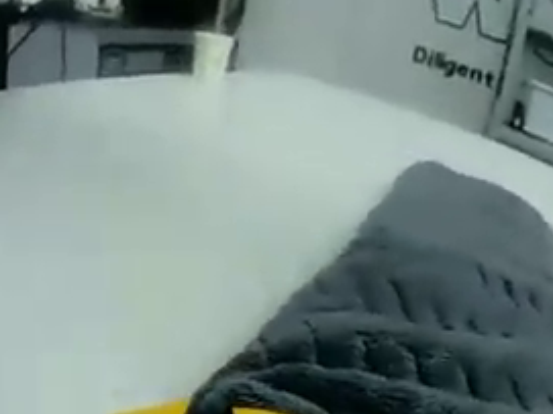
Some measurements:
> Depth of the towel near (x=458, y=353) from the viewer?
A: 13.8 centimetres
B: 6.5 centimetres
A: 13.8 centimetres
> depth of pixel (x=494, y=207)
A: 193.2 centimetres
B: 105.6 centimetres
C: 31.5 centimetres
D: 57.7 centimetres
C: 31.5 centimetres
> Is pixel (x=462, y=125) more than 100 centimetres from where the picture was taken?
A: No
B: Yes
B: Yes
> Depth ordering question: pixel (x=409, y=239) in front of pixel (x=82, y=45) relative to the camera?
A: No
B: Yes
B: Yes
> Range to pixel (x=313, y=266)?
A: 40.7 centimetres
B: 66.9 centimetres
C: 24.8 centimetres
D: 15.1 centimetres
C: 24.8 centimetres
